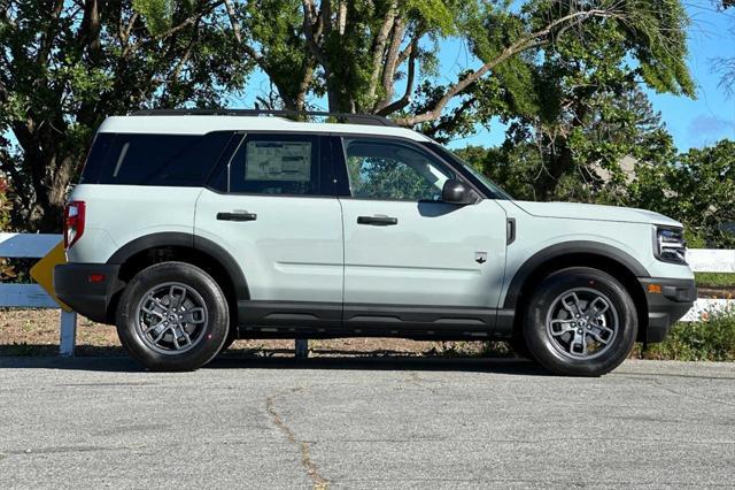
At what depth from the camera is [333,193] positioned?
8539 mm

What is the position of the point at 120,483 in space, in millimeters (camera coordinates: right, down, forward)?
(-1160, 1117, 5059)

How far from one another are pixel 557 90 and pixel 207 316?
13228 mm

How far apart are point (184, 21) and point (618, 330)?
1413 centimetres

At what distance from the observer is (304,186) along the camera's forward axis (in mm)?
8570

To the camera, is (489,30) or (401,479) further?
(489,30)

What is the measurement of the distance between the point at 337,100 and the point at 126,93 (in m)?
5.26

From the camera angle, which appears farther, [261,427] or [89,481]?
[261,427]

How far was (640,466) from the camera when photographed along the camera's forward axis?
553 cm

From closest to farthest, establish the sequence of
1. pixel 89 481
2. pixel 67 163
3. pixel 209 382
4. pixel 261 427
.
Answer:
pixel 89 481, pixel 261 427, pixel 209 382, pixel 67 163

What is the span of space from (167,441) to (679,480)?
2.70 m

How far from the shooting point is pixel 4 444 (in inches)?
230

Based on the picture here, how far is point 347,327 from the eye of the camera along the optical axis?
8.58 meters

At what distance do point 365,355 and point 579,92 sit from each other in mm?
12012

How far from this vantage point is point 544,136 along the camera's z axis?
2178cm

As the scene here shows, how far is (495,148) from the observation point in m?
24.1

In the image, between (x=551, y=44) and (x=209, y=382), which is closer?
(x=209, y=382)

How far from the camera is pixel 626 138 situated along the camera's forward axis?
74.2 feet

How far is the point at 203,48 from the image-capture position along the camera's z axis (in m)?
21.7

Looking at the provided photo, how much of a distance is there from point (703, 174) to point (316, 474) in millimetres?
20197

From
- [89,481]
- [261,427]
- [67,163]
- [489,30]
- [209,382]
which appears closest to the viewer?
[89,481]

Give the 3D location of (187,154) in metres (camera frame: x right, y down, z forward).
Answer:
(-1.44, -0.72, 8.65)

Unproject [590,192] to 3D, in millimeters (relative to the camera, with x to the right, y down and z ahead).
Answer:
(4842, -1133, 23391)
